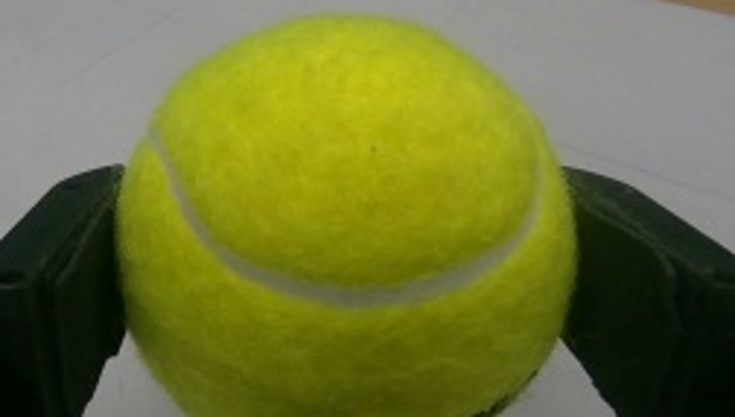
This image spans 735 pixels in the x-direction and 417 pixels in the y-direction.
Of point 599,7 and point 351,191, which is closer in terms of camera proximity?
point 351,191

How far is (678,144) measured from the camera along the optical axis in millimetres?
258

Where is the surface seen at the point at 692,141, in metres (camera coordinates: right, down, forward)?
(0.123, -0.026, 0.260)

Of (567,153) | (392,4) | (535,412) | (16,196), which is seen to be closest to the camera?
(535,412)

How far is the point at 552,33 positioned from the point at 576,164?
0.316ft

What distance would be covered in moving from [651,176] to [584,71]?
6.8 cm

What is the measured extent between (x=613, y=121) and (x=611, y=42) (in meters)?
0.06

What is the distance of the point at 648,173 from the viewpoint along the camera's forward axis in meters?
0.24

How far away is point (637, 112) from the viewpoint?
0.27 metres

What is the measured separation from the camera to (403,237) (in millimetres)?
57

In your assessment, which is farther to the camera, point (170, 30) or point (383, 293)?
point (170, 30)

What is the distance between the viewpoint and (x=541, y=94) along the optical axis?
0.27 m

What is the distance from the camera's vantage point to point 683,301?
7.0 cm

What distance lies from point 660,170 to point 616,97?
45mm

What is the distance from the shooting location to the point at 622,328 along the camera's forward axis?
78 mm

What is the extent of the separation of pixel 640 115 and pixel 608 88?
19 mm

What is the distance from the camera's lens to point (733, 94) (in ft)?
0.94

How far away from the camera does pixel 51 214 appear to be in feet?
0.24

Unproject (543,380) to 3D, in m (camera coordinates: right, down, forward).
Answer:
(0.046, 0.045, 0.176)

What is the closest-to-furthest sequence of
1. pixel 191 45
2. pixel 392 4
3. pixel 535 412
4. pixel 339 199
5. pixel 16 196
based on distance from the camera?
pixel 339 199 < pixel 535 412 < pixel 16 196 < pixel 191 45 < pixel 392 4

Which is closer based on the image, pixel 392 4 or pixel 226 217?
pixel 226 217

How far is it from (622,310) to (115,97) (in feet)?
0.73

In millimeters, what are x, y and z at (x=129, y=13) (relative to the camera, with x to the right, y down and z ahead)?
(-116, -96, 296)
